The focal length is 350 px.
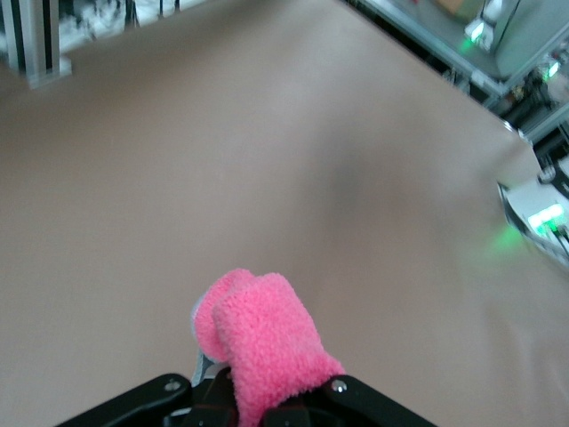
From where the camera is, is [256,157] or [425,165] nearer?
[256,157]

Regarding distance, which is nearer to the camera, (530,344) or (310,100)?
(530,344)

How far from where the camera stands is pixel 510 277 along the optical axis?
0.708 metres

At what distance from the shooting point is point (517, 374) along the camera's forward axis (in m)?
0.542

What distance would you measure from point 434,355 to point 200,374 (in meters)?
0.407

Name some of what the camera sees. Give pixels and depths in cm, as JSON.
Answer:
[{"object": "towel", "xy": [268, 348], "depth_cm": 11.7}]

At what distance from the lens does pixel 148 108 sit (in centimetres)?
51.8

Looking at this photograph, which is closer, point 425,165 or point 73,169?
point 73,169

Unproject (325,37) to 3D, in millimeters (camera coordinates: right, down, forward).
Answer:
(119, -554, 1057)

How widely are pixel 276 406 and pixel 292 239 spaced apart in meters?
0.398

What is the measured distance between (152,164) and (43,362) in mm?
261

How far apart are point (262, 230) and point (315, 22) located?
2.958 feet

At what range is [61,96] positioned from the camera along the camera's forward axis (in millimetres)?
456

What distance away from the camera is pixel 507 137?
133.1 centimetres

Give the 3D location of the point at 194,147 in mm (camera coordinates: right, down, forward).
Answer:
(-139, -104, 513)

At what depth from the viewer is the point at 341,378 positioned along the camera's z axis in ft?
0.367

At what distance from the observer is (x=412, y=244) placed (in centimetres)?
62.2

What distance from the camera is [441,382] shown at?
1.515 feet
